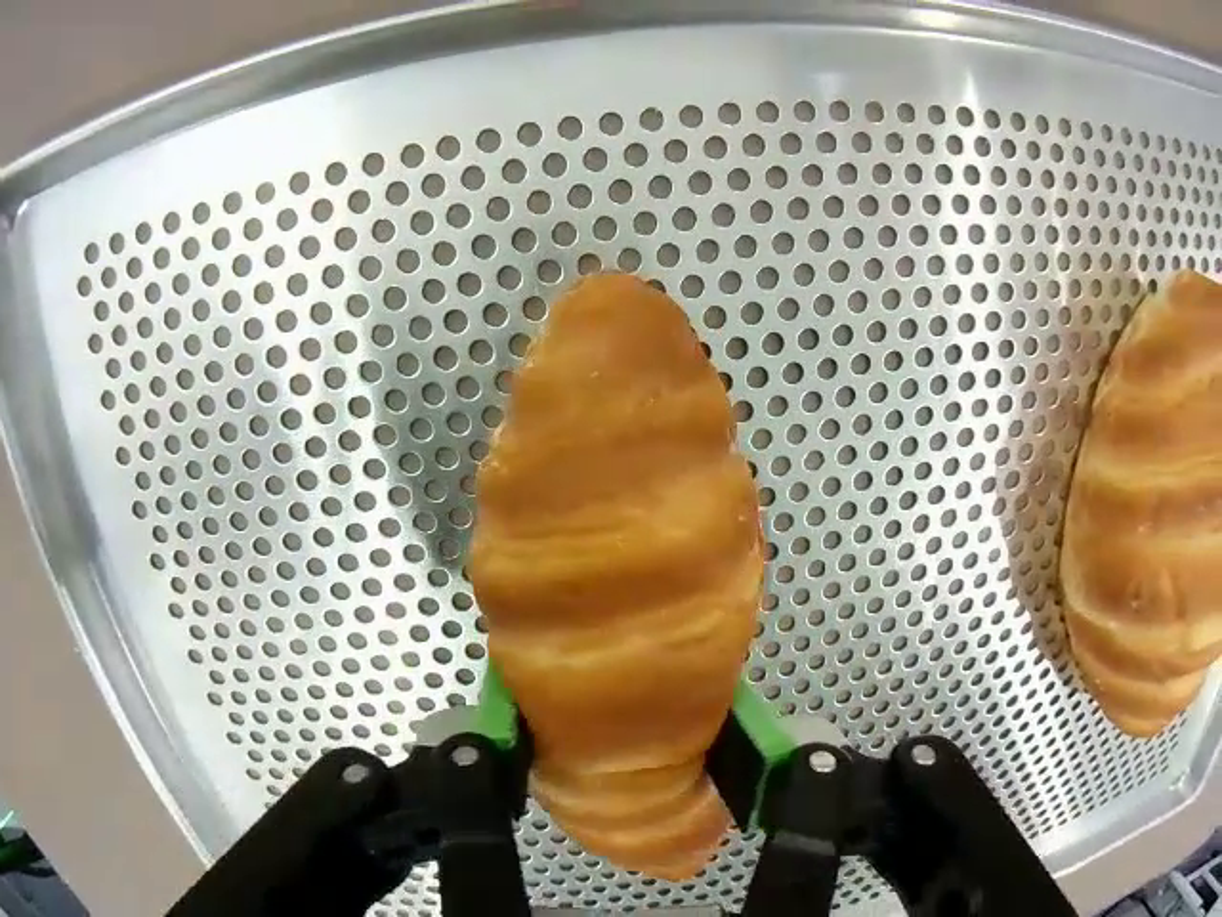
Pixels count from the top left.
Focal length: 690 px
The estimated width of the bread located at (617, 568) is 4.9 cm.
Looking through the camera, the bread located at (617, 568) is about 10.7 cm away.
